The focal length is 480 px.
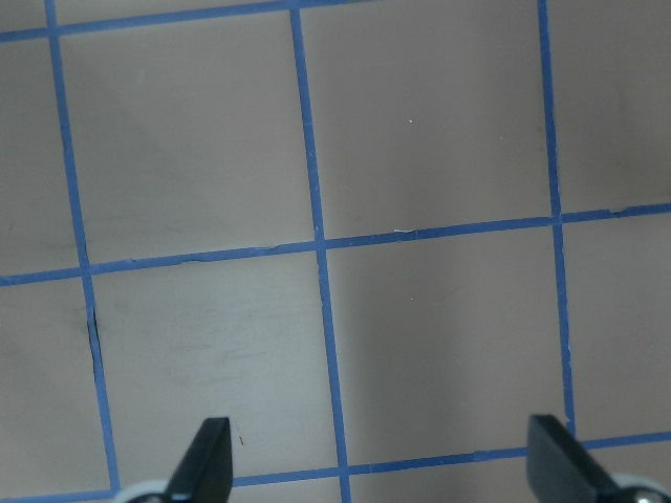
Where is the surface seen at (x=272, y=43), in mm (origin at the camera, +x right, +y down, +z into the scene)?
(-67, -205, 480)

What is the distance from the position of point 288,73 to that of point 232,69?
0.185 feet

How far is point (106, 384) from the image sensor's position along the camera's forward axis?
1.646ft

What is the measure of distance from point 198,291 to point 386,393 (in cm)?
22.0

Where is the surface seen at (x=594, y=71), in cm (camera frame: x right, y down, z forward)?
(25.4, -17.9, 48.2)

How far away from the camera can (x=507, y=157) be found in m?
0.488

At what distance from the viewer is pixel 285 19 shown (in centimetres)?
47.8

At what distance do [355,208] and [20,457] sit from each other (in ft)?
1.440

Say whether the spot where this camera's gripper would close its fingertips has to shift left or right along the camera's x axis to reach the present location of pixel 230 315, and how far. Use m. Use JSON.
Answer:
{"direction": "left", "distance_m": 0.125}

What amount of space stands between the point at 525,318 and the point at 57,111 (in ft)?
1.698

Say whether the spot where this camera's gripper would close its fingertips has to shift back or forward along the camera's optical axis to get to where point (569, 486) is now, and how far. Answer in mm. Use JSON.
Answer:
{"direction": "back", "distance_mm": 42}

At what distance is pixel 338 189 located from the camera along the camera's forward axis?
1.605ft

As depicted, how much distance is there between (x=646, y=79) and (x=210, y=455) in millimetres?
542

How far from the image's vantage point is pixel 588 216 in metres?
0.491

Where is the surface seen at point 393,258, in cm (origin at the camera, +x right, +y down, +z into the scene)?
(5.5, 0.8, 49.4)

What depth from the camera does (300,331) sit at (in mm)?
499

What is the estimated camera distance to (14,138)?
485mm

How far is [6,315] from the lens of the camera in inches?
19.56

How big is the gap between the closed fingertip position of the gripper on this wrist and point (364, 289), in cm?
33.6

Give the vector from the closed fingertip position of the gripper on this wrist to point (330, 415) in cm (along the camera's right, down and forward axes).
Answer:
(-2.2, 11.3, 34.4)

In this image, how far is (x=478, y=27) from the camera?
18.86 inches

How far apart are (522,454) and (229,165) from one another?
42.7cm
